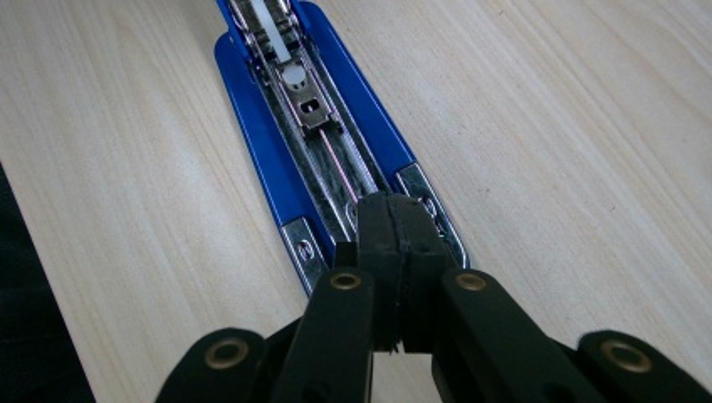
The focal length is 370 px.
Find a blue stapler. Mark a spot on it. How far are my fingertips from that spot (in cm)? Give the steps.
Where the fingertips would meet: pixel (384, 222), depth ≈ 11.2 cm
Blue stapler: pixel (333, 155), depth ≈ 13.2 cm
Forward = object depth − fingertip depth = 13.2 − 11.2 = 2.0 cm
Right of the fingertips ≈ -1.7 cm
Down from the fingertips ≈ -2.3 cm
Distance = √(forward² + right² + down²) = √(2.0² + (-1.7)² + (-2.3)²) = 3.5 cm
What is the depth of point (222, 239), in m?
0.14
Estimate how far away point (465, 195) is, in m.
0.14
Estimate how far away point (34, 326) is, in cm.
15.6
